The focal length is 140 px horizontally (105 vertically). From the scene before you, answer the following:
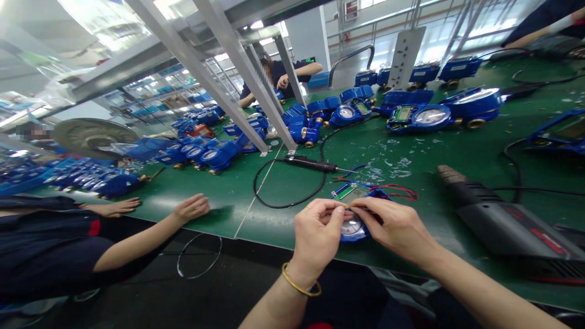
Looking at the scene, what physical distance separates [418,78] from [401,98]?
1.105 feet

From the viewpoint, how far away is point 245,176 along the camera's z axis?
21.69 inches

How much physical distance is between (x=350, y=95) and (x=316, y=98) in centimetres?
86.5

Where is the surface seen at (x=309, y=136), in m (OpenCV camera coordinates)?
(0.044, -0.147, 0.552)

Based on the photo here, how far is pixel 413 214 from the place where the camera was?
0.181m

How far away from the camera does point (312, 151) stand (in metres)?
0.557

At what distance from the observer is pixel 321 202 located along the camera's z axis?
0.225 m

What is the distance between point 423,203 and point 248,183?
496 mm

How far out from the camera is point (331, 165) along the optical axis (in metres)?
0.428

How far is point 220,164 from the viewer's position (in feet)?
1.916

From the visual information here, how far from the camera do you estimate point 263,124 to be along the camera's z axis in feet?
2.330

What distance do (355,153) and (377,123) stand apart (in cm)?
27.0

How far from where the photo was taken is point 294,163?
509 millimetres

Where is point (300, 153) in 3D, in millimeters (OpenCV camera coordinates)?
(8, -64, 564)

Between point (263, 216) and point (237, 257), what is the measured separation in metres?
0.912

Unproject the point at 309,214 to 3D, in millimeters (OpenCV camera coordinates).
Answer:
(15, 91, 200)

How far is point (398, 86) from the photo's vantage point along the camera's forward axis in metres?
0.451

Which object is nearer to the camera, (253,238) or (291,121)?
(253,238)

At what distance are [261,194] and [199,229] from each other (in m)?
0.226
